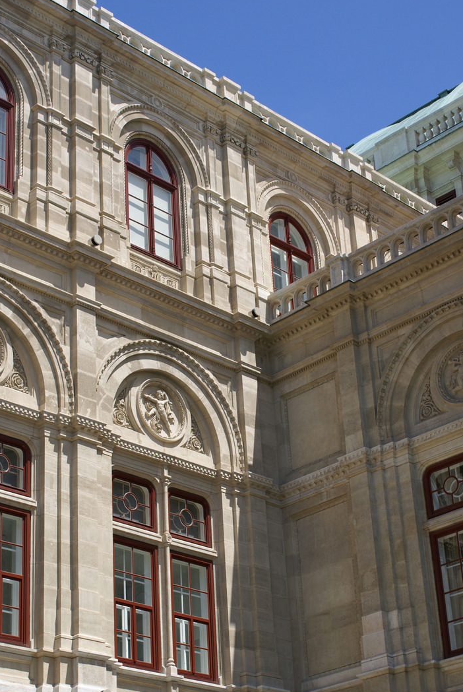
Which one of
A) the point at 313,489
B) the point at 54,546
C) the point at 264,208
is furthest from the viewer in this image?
the point at 264,208

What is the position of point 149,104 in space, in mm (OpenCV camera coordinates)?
(-1636, -4809, 23419)

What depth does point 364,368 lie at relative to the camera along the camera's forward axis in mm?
20997

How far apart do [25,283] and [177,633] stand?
6.17m

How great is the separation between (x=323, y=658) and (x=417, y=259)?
23.0 feet

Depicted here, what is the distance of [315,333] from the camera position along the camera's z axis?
22.2 metres

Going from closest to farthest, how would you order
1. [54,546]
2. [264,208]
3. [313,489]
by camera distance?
1. [54,546]
2. [313,489]
3. [264,208]

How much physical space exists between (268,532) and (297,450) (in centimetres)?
168

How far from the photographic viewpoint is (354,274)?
72.8 feet

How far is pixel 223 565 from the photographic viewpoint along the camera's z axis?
2010 centimetres

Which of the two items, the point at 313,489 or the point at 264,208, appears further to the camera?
the point at 264,208

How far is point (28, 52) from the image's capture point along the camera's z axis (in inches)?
849

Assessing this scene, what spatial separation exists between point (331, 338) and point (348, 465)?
8.75 ft

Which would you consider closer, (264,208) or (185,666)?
(185,666)

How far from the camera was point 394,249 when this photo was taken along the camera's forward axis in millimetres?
21335

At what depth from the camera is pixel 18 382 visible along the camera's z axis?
60.9ft

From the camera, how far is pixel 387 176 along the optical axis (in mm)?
32090

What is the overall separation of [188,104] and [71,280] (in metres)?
5.98

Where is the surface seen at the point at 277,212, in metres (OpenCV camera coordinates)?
(0.99, -2.88, 25.43)

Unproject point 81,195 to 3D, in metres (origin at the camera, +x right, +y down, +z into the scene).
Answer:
(-2.68, -2.68, 20.97)

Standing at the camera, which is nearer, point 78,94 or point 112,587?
point 112,587

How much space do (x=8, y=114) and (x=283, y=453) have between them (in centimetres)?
795

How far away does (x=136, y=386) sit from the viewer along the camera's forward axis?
20.4 m
